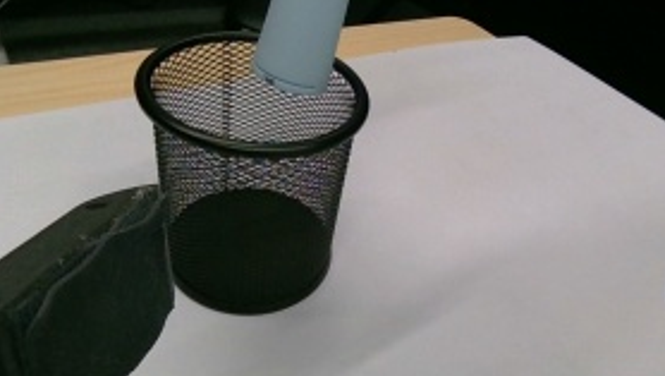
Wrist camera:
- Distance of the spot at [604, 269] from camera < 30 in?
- yes
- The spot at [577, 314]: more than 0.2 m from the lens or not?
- yes
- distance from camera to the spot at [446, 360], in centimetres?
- 23.9 cm or so.
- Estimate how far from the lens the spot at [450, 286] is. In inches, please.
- Its depth is about 10.7 in.
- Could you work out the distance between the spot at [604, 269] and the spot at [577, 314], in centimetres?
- The distance is about 4.8 cm.
